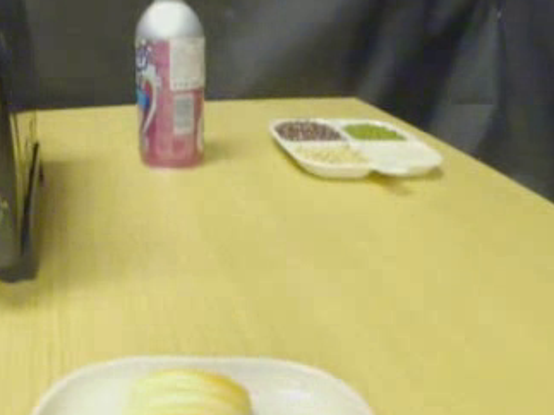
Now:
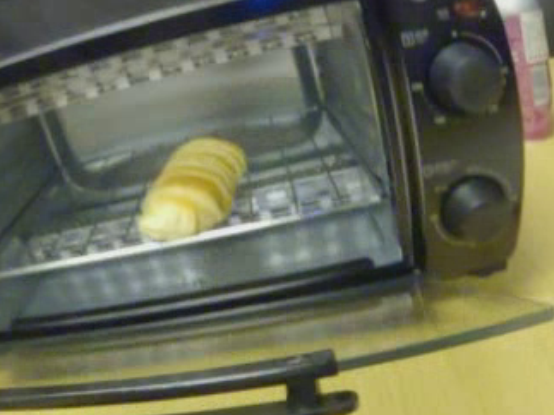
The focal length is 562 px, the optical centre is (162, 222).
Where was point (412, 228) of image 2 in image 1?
out of view
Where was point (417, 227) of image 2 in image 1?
out of view
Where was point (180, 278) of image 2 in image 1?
out of view
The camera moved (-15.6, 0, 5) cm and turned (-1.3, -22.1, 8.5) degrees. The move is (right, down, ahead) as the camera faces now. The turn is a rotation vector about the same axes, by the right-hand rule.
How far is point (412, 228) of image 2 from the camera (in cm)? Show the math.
In image 1: out of view, so can't triangulate
Estimated depth: about 27.6 cm
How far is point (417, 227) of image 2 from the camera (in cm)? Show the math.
In image 1: out of view, so can't triangulate
Estimated depth: about 27.4 cm
